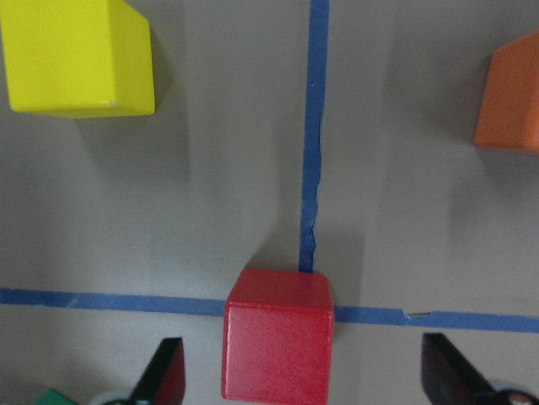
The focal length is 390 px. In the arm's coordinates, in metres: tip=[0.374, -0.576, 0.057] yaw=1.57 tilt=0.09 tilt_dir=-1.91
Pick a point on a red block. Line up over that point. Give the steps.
Red block: pixel (280, 316)
Going straight down, the gripper lands at: (300, 328)
Gap right in the picture ≈ -0.009 m
Gap up in the picture ≈ 0.005 m
Picture right, in the arm's axes = (cos(yaw), sin(yaw)) = (cos(1.57), sin(1.57)) = (0.001, 1.000)
Picture up, in the arm's axes = (-sin(yaw), cos(yaw)) = (-1.000, 0.001)
Move = gap right · picture right + gap up · picture up = -0.009 · (0.001, 1.000) + 0.005 · (-1.000, 0.001) = (-0.005, -0.009) m
Target = tip + move = (0.374, -0.576) + (-0.005, -0.009) = (0.369, -0.585) m
Distance to move = √((-0.005)² + (-0.009)²) = 0.010 m
Lined up to begin with (within 0.02 m)? 0.010 < 0.02, so yes
